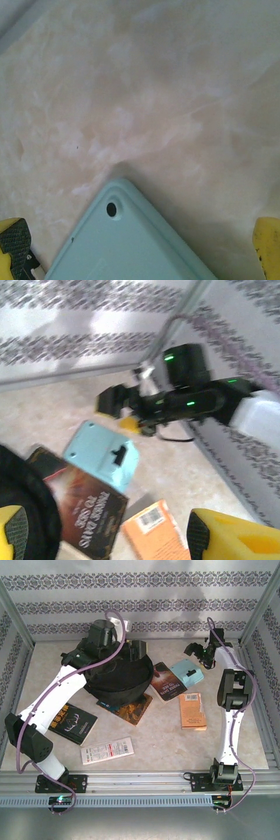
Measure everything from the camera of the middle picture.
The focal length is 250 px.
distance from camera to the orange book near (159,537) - 449 millimetres
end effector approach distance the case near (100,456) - 354 millimetres
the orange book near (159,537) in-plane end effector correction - right 97 millimetres and down 303 millimetres
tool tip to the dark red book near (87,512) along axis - 261 millimetres
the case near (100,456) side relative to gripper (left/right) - left
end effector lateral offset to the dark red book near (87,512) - left 34 millimetres
